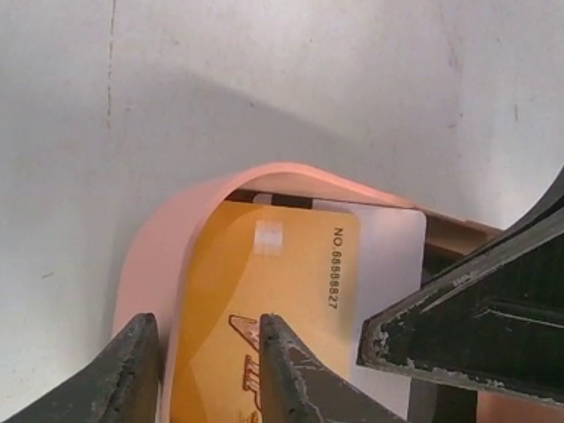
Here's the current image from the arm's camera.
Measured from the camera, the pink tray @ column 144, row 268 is 17.6 cm away.
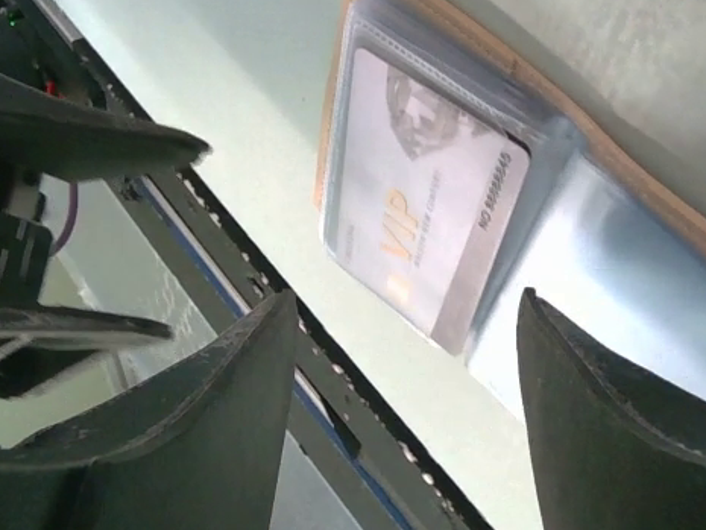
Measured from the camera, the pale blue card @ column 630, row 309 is 14.3 cm away.
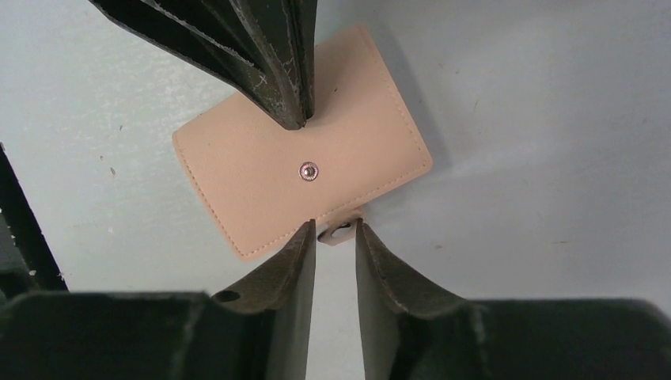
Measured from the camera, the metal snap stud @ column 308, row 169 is 15.5 cm away.
